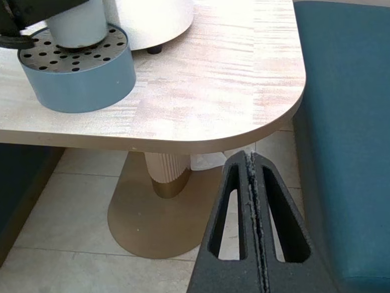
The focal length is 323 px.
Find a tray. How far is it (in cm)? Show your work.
Pixel: (77, 86)
Endpoints: (24, 72), (133, 66)
Size in the image = √((133 - 24)² + (72 - 66)²) = 109 px
True size ≈ 11.4 cm
Depth = focal length × true size / size in the image = 323 × 11.4 / 109 = 33.8 cm
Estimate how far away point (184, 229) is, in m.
1.117
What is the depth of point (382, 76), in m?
0.965
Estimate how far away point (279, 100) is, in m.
0.382
